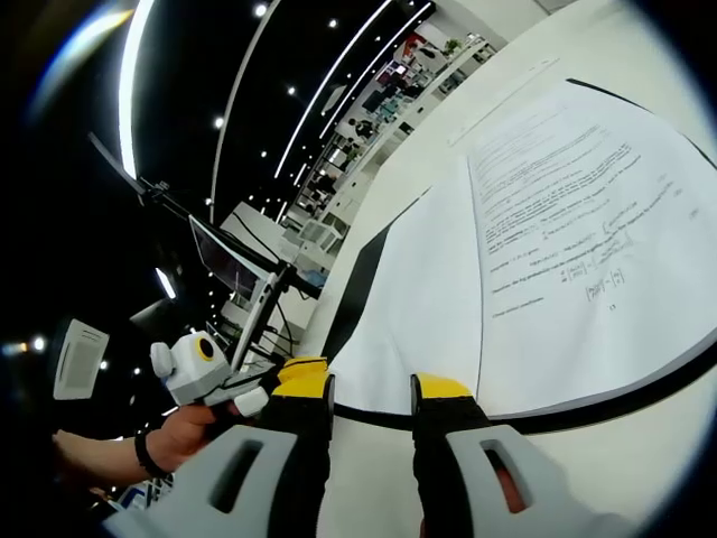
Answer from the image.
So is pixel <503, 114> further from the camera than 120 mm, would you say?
Yes.

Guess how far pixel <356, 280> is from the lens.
408 mm.

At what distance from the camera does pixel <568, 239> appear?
93 mm.

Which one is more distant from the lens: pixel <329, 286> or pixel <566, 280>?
Pixel <329, 286>.

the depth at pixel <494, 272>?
137 mm.

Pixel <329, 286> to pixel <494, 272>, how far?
469 mm.

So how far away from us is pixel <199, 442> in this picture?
155 mm.

